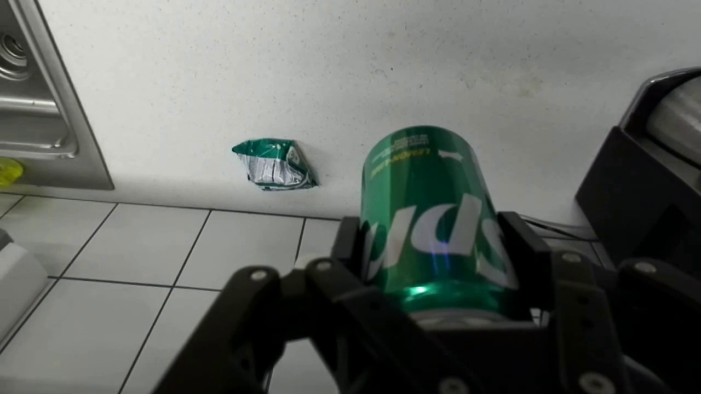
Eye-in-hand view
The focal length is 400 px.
Can you tell if point (112,164) is more than 200 centimeters away from the camera? No
Can you tell if point (119,260) is more than 97 centimeters away from the camera? No
Can you tell if point (92,182) is more than 40 centimeters away from the camera? Yes
Can you tell if point (314,184) is more than 40 centimeters away from the camera? Yes
Can you tell if point (132,123) is more than 40 centimeters away from the camera? Yes
Can you tell if point (393,43) is more than 100 centimeters away from the camera? No
How much distance separates the camera from point (564,333), in centimetres? About 8 centimeters
